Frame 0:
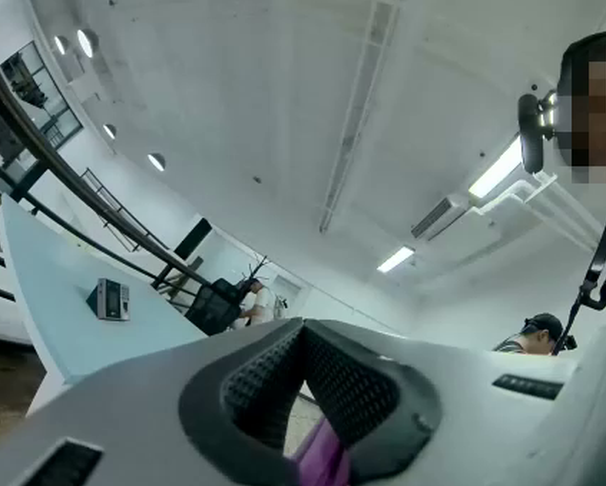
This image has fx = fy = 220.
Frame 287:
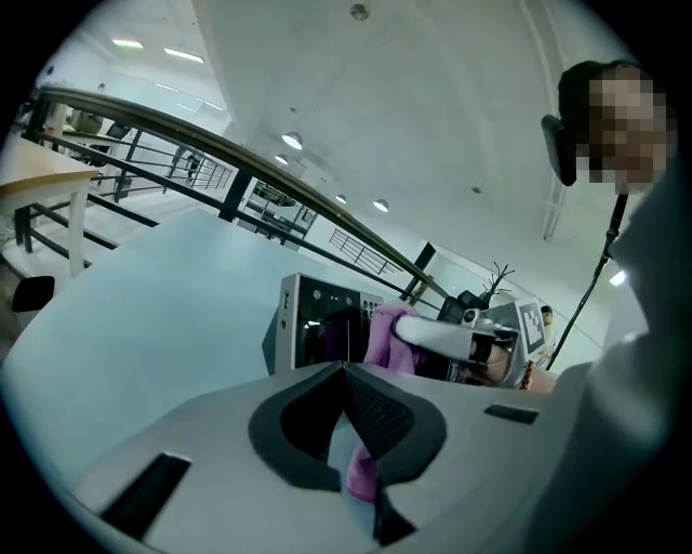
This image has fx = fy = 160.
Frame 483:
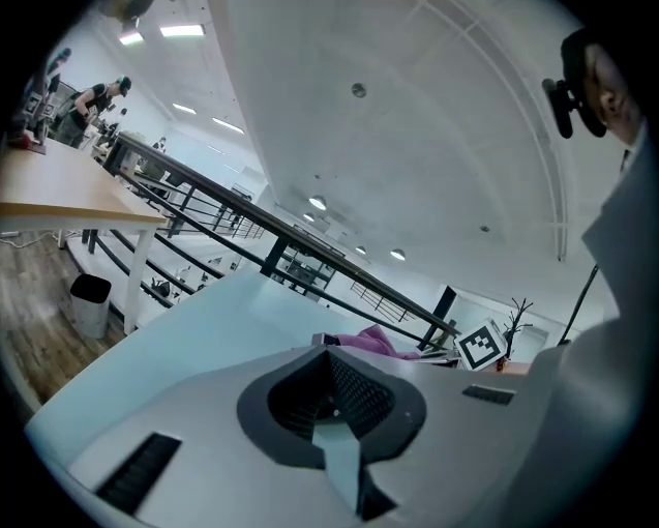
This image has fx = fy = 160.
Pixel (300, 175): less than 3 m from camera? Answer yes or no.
No
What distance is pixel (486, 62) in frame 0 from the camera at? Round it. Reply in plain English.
Estimated at 1.1 m.
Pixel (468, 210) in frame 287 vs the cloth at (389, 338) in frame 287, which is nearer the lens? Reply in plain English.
It's the cloth at (389, 338) in frame 287.
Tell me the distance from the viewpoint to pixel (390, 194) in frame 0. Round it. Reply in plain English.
I'd say 3.1 m.
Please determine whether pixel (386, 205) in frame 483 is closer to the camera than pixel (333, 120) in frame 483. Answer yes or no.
No
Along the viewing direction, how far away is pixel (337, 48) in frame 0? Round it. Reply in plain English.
1.7 m.
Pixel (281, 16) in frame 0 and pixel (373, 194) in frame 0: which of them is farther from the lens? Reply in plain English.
Farther: pixel (373, 194) in frame 0
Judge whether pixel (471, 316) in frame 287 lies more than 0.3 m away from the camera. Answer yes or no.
No
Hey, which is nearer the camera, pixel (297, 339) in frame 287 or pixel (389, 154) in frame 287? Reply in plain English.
It looks like pixel (297, 339) in frame 287 is nearer.
